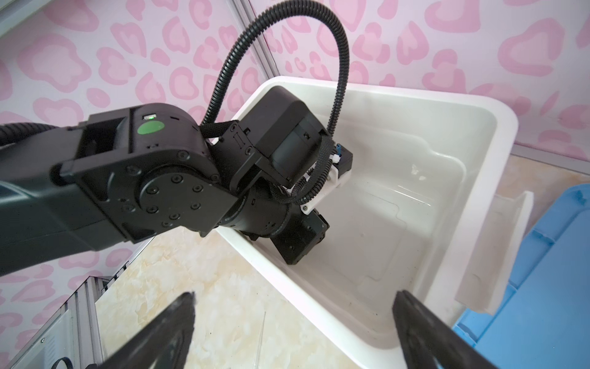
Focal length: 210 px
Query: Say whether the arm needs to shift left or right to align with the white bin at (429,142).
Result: I'm going with right.
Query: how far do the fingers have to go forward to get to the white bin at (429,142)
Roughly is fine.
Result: Approximately 17 centimetres.
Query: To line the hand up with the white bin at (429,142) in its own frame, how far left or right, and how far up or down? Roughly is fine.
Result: Shift 16 centimetres to the right and 2 centimetres up.
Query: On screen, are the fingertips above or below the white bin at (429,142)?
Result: In the photo, the fingertips are below the white bin at (429,142).
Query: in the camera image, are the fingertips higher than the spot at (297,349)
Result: Yes.
